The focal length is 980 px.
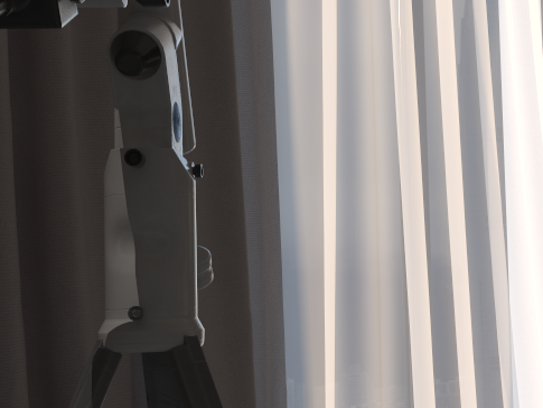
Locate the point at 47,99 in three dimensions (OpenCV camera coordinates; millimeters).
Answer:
(-333, -158, 1604)

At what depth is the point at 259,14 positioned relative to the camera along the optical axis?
6.61ft

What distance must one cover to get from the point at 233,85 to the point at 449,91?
0.83 meters

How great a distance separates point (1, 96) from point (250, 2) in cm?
60

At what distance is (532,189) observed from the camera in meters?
2.85

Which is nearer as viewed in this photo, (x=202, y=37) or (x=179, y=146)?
(x=179, y=146)

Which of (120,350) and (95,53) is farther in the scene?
(95,53)

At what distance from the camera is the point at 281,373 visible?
193cm

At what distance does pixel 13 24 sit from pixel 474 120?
2.05 m

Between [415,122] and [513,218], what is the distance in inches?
21.5

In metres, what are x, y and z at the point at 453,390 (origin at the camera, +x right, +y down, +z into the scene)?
(0.45, 0.47, 2.42)

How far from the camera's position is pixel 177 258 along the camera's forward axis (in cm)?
101

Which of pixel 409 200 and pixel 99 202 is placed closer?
pixel 99 202

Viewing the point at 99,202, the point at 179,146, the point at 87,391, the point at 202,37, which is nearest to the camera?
the point at 87,391

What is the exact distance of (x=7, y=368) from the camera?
1485 millimetres

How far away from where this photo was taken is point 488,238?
8.49 feet

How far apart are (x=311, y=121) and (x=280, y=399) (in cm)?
61

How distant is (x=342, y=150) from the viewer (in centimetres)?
229

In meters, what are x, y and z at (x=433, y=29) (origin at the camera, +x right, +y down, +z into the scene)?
(0.41, -0.44, 2.49)

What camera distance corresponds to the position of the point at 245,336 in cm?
175

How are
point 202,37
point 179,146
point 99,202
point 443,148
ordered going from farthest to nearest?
point 443,148 > point 202,37 > point 99,202 > point 179,146

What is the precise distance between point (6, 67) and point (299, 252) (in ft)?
2.51

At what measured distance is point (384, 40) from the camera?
2.38 m
